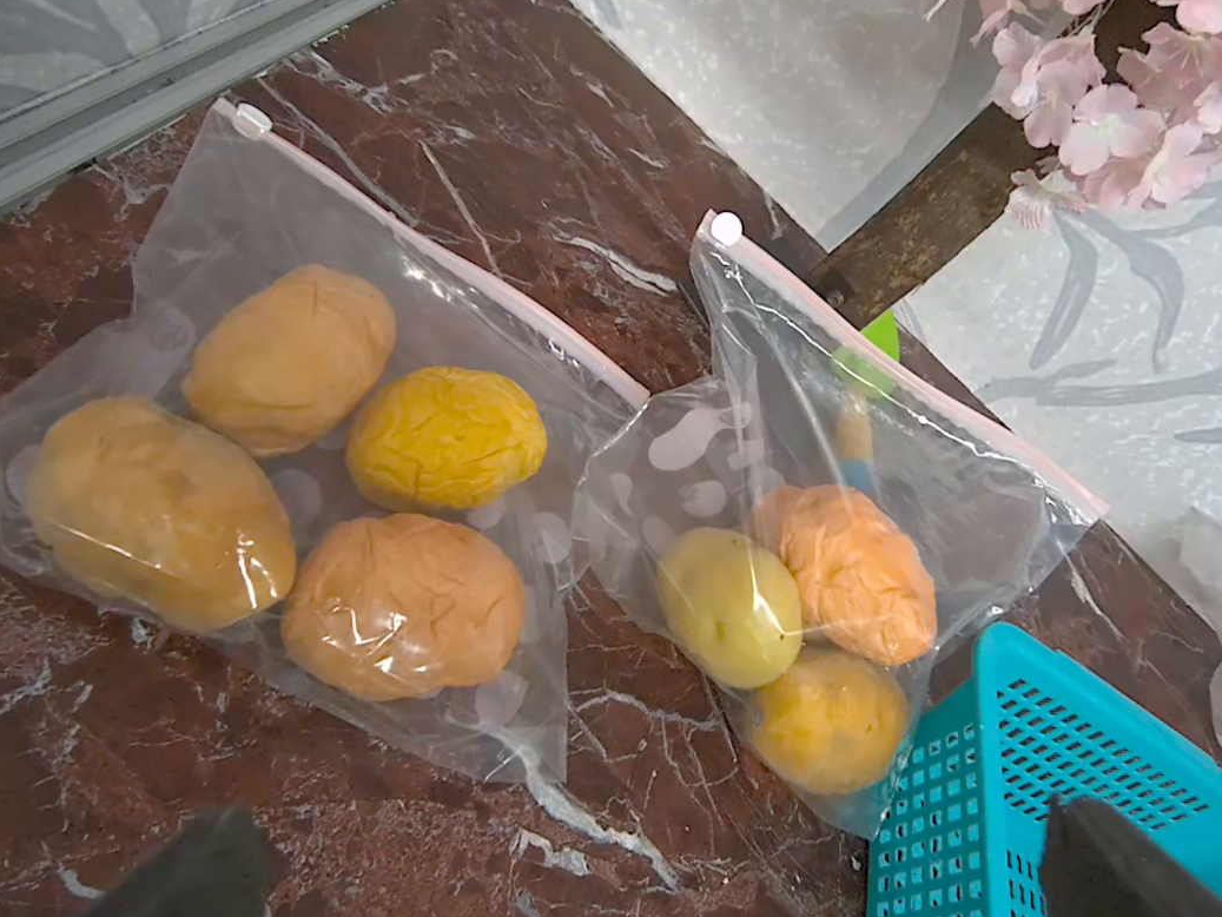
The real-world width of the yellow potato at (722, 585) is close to 7 cm.
